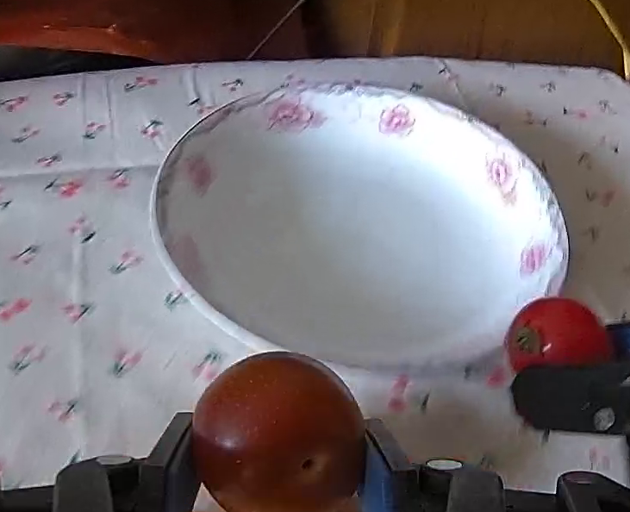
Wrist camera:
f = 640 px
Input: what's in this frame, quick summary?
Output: A white bowl with pink roses sits on a floral cloth, with a brownish-red round fruit held in black gripper jaws in front and a smaller bright red one at the right.
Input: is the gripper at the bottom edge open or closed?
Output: closed on an object
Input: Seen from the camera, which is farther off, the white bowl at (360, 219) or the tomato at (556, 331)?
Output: The white bowl
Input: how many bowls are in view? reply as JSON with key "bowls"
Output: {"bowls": 1}
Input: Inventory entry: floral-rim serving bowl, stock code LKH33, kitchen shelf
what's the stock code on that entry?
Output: LKH33
